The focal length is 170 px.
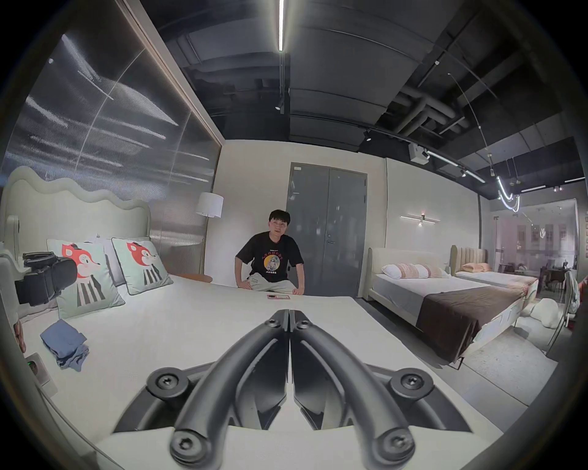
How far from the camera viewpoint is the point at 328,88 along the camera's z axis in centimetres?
157.2

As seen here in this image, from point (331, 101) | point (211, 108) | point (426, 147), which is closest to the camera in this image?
point (331, 101)

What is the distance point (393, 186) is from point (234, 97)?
372.2 cm

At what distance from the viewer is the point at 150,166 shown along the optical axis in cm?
128.6

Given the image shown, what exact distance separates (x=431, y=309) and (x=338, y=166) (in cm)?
270.0

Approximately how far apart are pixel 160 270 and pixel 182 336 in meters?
0.736

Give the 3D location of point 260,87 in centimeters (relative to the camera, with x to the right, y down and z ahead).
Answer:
(-62.9, -281.1, 247.6)

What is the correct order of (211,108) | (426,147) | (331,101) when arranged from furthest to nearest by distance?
(211,108), (426,147), (331,101)

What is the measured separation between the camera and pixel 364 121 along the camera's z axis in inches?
82.66

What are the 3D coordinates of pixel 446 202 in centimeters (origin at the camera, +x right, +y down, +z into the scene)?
(361.2, -79.1, 305.4)

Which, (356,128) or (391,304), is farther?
(356,128)

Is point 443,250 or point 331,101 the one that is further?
point 443,250

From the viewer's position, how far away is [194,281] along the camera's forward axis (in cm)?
127.8

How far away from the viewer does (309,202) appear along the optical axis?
116.04 inches

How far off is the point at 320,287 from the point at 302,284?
1.420 metres

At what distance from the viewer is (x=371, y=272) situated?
2.760 meters

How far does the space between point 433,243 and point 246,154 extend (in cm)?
422.7

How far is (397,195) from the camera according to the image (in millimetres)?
2997

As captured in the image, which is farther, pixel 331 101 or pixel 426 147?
pixel 426 147

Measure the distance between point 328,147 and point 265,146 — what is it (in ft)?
3.906

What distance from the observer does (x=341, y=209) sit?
297.3 cm

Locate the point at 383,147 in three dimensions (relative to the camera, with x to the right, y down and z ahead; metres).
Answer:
(1.891, -1.879, 3.059)

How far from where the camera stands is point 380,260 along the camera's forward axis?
2734 millimetres
